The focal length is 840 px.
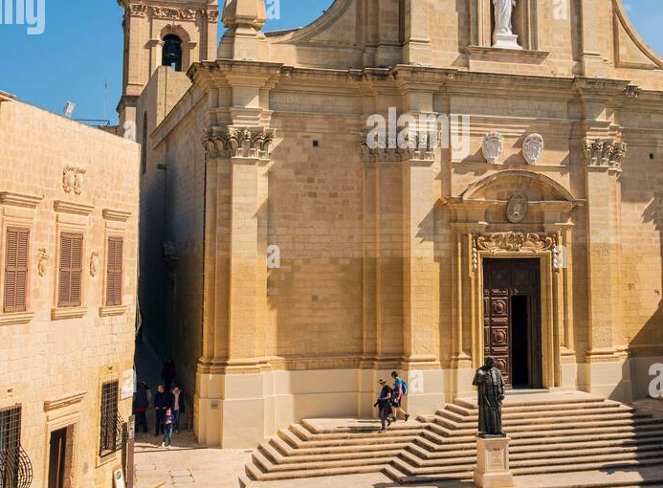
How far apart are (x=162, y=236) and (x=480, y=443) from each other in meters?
19.5

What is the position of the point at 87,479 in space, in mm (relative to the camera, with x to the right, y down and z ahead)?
(-5006, 4853, 18462)

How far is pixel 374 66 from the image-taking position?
24321 mm

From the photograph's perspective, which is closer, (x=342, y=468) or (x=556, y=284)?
(x=342, y=468)

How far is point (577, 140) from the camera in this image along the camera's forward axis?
25.1 metres

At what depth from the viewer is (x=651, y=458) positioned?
20616 millimetres

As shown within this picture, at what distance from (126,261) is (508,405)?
1060 centimetres

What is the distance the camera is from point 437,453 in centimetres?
2058

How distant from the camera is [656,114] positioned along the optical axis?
1040 inches

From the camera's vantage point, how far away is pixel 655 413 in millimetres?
22686

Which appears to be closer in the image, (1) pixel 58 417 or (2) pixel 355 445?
(1) pixel 58 417

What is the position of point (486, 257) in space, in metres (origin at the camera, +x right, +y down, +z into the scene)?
(4.57, 0.41, 24.46)

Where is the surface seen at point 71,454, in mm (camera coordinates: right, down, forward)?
(-5201, 4220, 17959)

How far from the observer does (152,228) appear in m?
37.0

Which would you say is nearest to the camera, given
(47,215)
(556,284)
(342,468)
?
(47,215)

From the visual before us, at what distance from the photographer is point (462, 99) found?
24.4 metres

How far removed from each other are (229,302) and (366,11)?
9.52 metres

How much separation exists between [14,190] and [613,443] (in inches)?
597

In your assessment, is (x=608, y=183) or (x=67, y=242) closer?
(x=67, y=242)

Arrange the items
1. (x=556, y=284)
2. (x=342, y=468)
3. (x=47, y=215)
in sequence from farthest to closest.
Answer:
(x=556, y=284), (x=342, y=468), (x=47, y=215)

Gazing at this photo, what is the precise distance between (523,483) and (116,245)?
10.8 m

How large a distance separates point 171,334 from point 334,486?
13154 millimetres

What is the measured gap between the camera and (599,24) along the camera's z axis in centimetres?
2563
